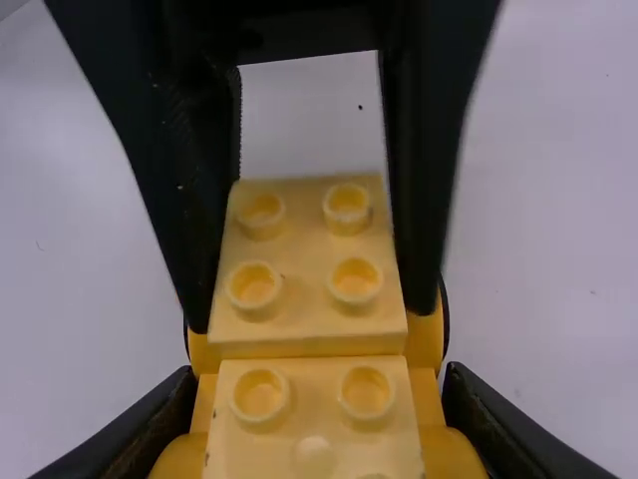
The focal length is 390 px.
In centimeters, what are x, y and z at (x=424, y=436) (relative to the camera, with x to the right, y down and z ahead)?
(1.9, 3.5, 7.0)

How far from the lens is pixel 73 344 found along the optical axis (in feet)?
0.383

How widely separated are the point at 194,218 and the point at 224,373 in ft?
0.088

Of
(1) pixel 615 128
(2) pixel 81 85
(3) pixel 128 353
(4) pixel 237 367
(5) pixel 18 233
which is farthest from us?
(2) pixel 81 85

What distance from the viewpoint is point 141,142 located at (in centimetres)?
6.0

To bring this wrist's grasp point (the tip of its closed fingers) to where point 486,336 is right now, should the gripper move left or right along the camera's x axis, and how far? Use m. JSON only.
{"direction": "right", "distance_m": 0.047}

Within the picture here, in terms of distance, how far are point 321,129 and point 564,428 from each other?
0.489 feet

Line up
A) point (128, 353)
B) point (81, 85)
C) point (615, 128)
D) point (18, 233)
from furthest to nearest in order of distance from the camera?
point (81, 85), point (615, 128), point (18, 233), point (128, 353)

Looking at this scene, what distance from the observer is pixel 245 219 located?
2.95 inches

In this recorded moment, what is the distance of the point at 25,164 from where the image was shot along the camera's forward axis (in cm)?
18.1

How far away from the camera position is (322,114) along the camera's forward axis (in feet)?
0.647

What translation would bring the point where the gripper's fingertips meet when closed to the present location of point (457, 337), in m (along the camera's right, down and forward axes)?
(0.039, -0.008, 0.018)

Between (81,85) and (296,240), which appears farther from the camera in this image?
(81,85)

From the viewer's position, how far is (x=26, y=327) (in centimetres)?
12.1

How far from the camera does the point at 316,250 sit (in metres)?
0.073

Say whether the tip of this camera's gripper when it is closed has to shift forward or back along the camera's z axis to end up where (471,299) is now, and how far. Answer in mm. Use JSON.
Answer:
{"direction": "forward", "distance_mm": 26}

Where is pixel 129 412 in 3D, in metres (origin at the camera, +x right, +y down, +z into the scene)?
(-0.034, 0.030, 0.069)

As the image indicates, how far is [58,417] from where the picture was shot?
103 millimetres

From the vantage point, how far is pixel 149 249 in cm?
14.1

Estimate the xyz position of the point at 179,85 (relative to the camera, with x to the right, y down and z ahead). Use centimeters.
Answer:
(-2.3, -2.6, 6.4)

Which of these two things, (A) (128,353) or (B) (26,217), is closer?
(A) (128,353)

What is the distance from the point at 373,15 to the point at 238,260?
0.074m

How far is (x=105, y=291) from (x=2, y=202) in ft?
0.257

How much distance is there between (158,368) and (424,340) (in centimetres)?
7.5

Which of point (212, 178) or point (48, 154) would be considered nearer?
point (212, 178)

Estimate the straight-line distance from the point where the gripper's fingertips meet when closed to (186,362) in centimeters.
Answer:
4.2

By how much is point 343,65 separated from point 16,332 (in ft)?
0.676
